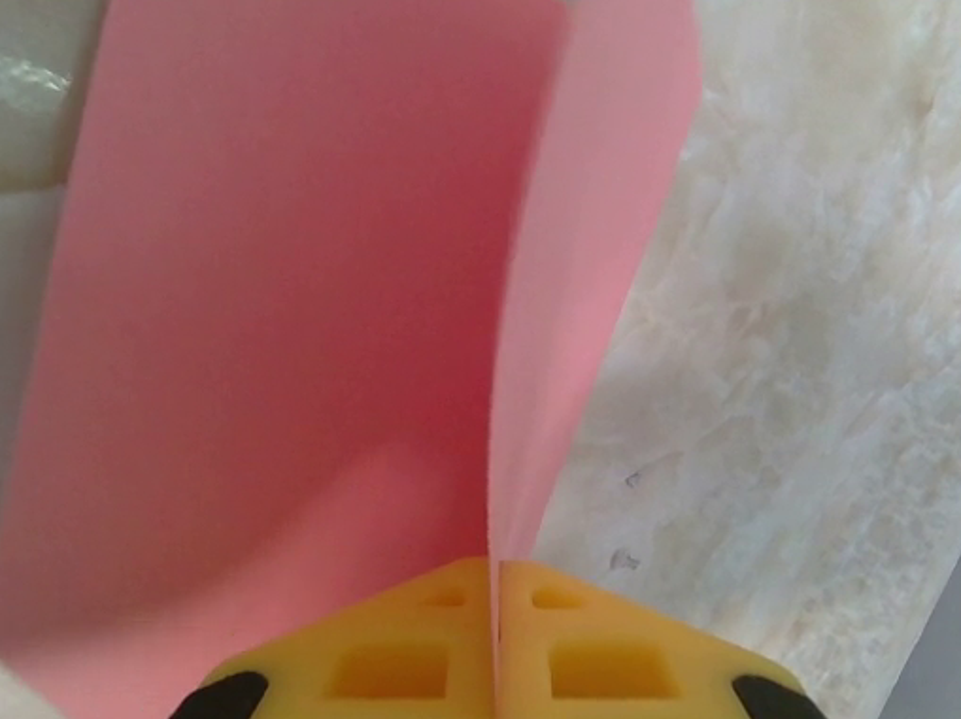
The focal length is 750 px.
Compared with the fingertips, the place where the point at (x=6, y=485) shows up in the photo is higher.
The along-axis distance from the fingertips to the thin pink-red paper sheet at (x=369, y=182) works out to 3.2 cm.
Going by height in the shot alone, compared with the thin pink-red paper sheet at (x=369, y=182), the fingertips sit lower.
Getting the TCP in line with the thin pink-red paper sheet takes 1.8 cm to the left and 4.4 cm up.
